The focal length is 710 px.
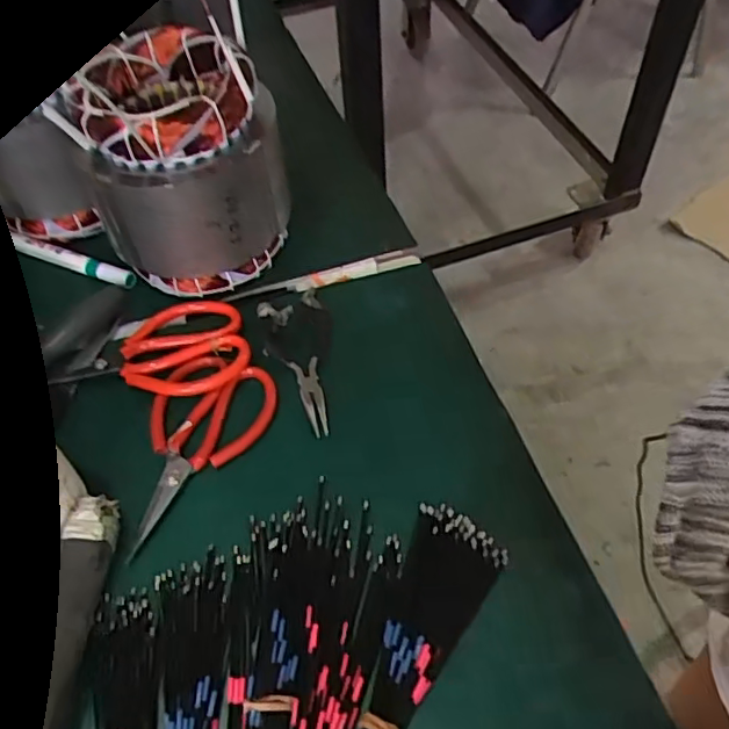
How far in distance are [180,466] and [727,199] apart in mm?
1511

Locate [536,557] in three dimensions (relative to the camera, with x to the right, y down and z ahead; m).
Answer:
(0.109, 0.122, 0.450)

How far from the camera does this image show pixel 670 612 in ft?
3.549

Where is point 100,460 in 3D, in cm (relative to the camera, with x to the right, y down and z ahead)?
(-17.9, 6.5, 48.3)

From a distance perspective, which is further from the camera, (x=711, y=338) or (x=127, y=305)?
(x=711, y=338)

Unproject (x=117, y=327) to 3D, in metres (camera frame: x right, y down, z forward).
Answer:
(-0.197, -0.029, 0.570)

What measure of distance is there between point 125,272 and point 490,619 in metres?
0.382

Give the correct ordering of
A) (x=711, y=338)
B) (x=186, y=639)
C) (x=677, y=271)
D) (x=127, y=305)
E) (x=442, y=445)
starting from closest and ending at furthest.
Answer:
(x=186, y=639) → (x=442, y=445) → (x=127, y=305) → (x=711, y=338) → (x=677, y=271)

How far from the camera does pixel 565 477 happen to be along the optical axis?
1.293m

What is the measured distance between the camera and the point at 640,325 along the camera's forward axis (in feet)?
5.165

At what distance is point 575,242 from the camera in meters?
1.612

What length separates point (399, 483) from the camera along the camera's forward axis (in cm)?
48.5

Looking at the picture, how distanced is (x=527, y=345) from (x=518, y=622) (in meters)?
1.157

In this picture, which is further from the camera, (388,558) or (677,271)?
(677,271)

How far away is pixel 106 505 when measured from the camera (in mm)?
460

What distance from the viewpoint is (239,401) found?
0.519 metres

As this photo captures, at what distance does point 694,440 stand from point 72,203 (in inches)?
19.74

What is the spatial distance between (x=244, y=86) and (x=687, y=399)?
4.014ft

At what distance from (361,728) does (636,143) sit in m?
1.301

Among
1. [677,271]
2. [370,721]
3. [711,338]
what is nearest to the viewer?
[370,721]

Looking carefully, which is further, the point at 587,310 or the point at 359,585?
the point at 587,310

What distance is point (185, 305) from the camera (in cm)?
56.2

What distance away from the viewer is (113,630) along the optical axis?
0.424 m
